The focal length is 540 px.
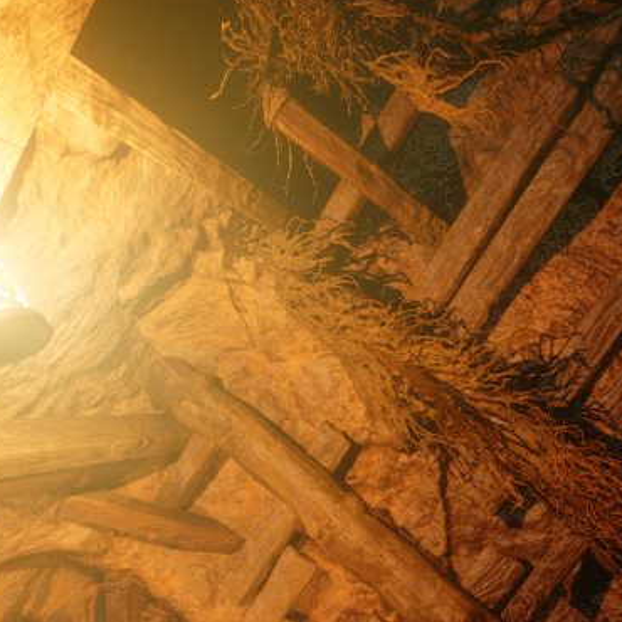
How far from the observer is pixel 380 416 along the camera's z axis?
127 inches

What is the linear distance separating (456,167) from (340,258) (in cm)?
107

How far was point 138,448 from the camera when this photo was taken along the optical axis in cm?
342

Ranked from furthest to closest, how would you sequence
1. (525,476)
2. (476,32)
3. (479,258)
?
1. (479,258)
2. (476,32)
3. (525,476)

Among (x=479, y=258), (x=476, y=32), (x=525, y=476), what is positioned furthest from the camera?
(x=479, y=258)

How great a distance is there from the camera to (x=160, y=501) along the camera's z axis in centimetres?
378

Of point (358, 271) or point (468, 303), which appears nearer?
point (468, 303)

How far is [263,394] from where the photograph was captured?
3.94 m

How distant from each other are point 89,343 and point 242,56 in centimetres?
181

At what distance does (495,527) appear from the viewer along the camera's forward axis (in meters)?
3.24

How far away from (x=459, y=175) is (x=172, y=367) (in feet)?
7.98

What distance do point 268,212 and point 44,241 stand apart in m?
1.16

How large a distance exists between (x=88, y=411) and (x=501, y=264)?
2.80 m

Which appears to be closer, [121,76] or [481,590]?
[121,76]

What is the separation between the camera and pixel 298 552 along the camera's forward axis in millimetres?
3515

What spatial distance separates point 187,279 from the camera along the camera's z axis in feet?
11.7

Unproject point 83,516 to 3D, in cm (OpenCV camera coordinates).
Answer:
(-143, 131, 337)

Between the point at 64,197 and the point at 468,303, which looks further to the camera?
the point at 468,303

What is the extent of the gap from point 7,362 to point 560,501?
103 inches

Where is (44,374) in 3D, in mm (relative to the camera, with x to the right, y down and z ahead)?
(-1475, 374, 3108)

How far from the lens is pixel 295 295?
11.3ft

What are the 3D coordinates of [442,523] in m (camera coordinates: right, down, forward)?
(0.88, 1.42, 3.36)

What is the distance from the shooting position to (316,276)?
349 cm
